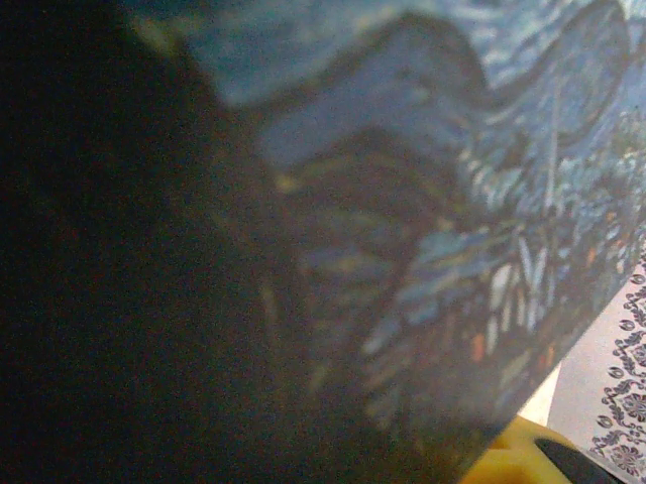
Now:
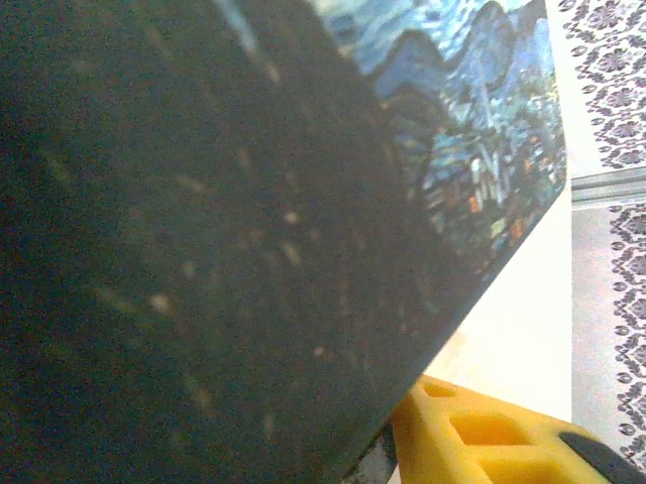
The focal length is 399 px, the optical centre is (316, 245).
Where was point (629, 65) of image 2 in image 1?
out of view
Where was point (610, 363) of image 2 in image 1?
[616, 309]
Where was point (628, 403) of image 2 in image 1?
[624, 349]
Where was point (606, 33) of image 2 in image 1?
out of view
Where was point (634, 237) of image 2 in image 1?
out of view
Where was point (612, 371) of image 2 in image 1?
[616, 317]
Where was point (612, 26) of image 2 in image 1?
out of view
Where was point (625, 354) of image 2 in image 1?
[635, 303]
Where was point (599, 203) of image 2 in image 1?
out of view
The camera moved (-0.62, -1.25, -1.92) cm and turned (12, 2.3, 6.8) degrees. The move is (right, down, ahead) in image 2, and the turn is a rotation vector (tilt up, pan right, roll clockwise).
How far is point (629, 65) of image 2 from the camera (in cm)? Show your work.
Same point in image 1: out of view, so can't triangulate
Depth ≈ 41.6 cm
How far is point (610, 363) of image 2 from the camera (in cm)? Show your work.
Same point in image 1: (616, 309)
Lens distortion: small
Without the rotation = (616, 309) rotated by (-12, -2.3, -6.8) degrees = (615, 359)
Shift in x = 615 − 610 = 5 px, too small to triangulate
Depth ≈ 50.1 cm
